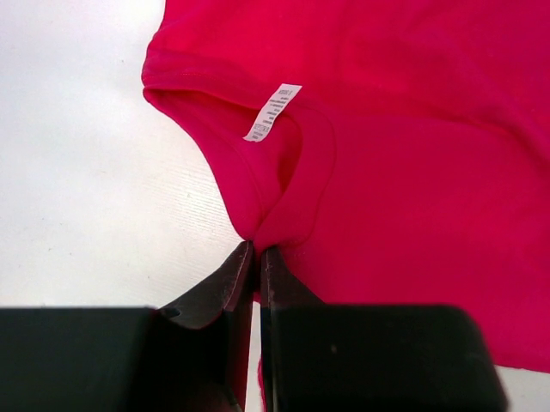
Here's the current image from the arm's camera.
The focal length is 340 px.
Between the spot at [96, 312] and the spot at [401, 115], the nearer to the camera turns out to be the spot at [96, 312].
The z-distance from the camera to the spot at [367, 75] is 24 centimeters.
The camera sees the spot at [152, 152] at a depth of 31 centimeters.
